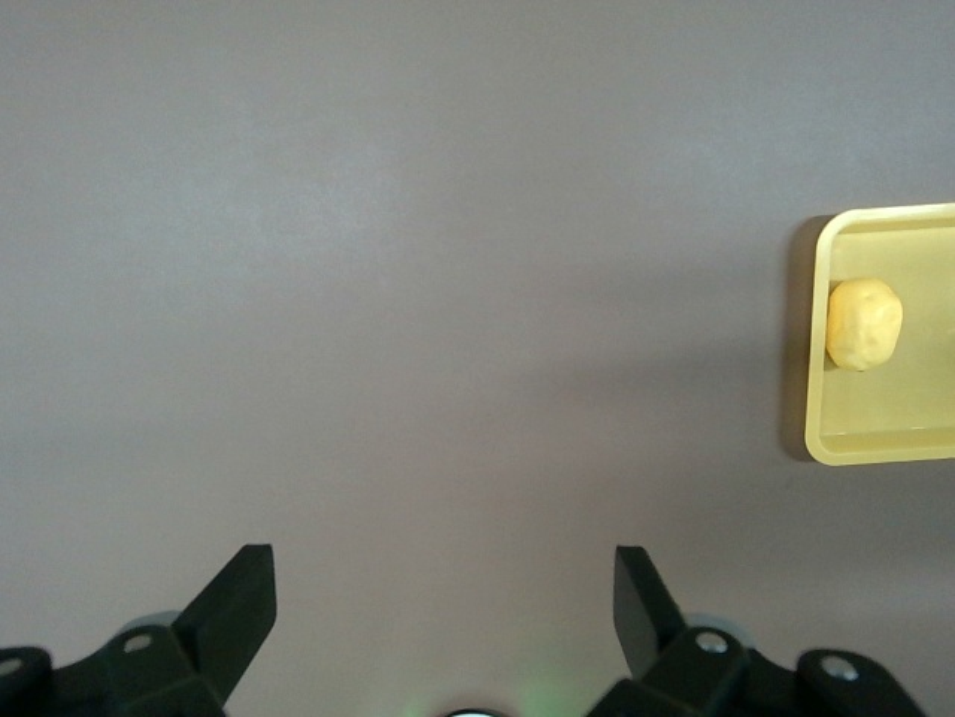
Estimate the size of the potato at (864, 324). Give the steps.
Real size ~ 9.0 cm
Edges: (864, 278), (864, 369)
Apparent size = 369 - 278 = 91 px
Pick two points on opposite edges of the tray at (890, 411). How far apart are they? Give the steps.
Real size ~ 26.4 cm
Edges: (880, 208), (880, 462)
Apparent size = 462 - 208 = 254 px
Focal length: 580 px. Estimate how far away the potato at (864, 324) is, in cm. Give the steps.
Depth = focal length * real size / apparent size = 580 * 9.0 / 91 = 57.4 cm
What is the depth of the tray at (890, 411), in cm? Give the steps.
Depth = focal length * real size / apparent size = 580 * 26.4 / 254 = 60.3 cm
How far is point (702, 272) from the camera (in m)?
0.585
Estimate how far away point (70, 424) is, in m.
0.621
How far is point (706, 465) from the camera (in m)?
0.628
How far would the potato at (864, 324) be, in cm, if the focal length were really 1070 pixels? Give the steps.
Depth = focal length * real size / apparent size = 1070 * 9.0 / 91 = 105.8 cm
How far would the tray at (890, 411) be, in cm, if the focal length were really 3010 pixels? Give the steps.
Depth = focal length * real size / apparent size = 3010 * 26.4 / 254 = 312.9 cm
